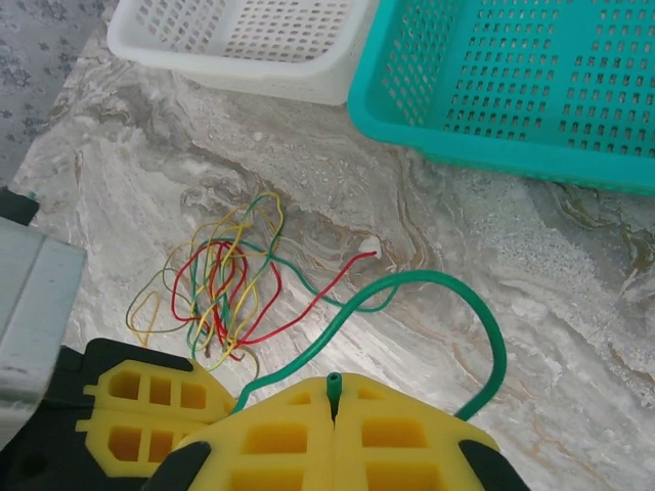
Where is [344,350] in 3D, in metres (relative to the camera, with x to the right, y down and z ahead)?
(0.013, 0.088, 0.337)

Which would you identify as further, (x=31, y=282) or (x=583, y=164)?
(x=583, y=164)

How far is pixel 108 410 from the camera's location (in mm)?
126

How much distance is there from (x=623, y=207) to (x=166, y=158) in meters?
0.45

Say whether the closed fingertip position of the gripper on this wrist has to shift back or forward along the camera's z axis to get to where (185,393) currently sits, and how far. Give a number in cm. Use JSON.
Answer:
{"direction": "forward", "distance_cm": 5.7}

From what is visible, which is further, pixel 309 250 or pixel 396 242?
pixel 309 250

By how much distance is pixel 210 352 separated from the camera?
37.9 cm

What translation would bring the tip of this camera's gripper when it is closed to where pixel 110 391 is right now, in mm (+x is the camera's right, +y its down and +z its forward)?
(-73, 13, 37)

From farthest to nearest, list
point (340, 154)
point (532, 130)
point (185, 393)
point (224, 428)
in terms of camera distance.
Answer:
point (340, 154), point (532, 130), point (185, 393), point (224, 428)

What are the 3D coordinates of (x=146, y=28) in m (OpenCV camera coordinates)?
(-0.186, -0.223, 0.405)

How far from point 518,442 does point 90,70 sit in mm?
670

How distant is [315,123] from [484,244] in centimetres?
20.5

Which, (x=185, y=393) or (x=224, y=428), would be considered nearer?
(x=224, y=428)

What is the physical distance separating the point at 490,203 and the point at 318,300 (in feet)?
0.55

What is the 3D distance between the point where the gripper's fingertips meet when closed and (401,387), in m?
0.24

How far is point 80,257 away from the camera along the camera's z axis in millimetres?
95

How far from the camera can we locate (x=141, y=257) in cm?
43.7

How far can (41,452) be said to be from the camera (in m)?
0.11

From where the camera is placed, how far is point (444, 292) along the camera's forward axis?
12.68 inches

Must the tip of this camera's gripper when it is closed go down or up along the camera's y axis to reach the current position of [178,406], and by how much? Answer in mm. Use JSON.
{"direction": "down", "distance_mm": 22}

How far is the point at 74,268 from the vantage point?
0.09 metres

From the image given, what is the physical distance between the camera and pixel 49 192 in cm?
51.9

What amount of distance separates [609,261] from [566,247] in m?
0.03

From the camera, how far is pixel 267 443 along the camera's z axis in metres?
0.07

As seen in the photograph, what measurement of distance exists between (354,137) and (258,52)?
0.17 metres

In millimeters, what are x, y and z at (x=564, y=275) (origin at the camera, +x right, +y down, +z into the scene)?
(176, 22, 296)

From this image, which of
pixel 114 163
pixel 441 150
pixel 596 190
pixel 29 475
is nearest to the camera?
pixel 29 475
